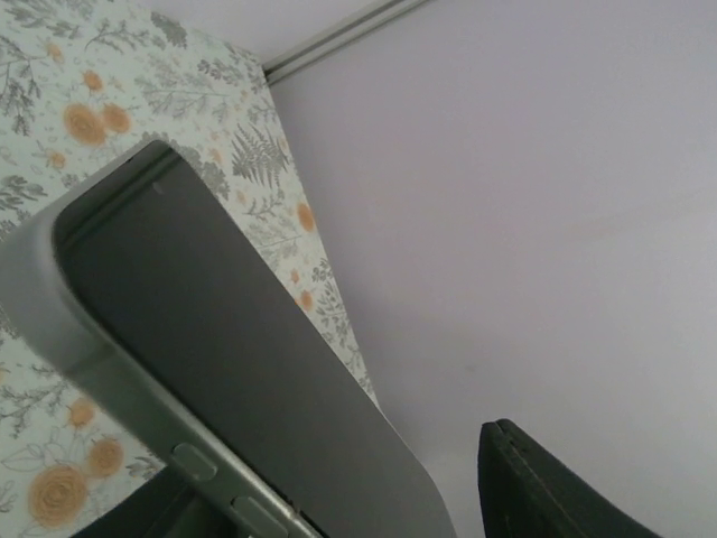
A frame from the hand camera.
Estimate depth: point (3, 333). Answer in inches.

That's 12.9 inches.

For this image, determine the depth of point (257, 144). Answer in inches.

That's 27.3 inches.

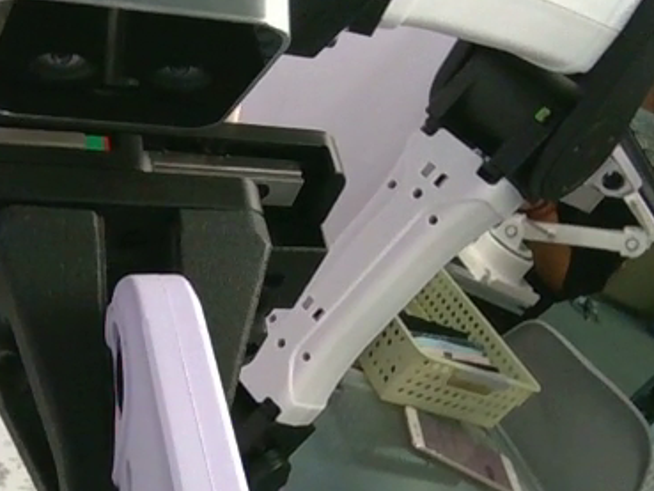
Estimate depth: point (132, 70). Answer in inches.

That's 4.5 inches.

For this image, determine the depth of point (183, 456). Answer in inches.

That's 3.9 inches.

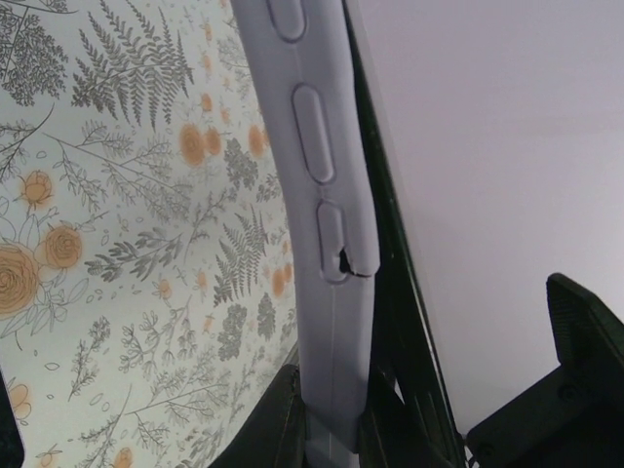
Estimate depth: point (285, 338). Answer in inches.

That's 24.2 inches.

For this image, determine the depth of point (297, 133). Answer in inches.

That's 2.0 inches.

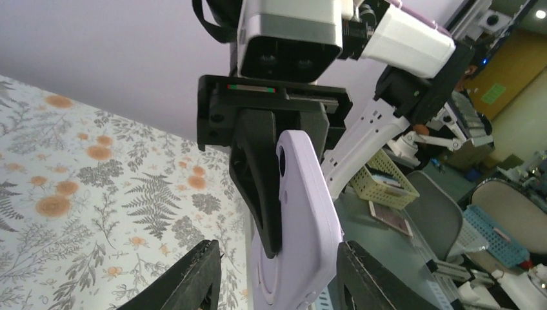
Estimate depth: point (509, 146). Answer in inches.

That's 163.9 inches.

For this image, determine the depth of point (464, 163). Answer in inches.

That's 212.4 inches.

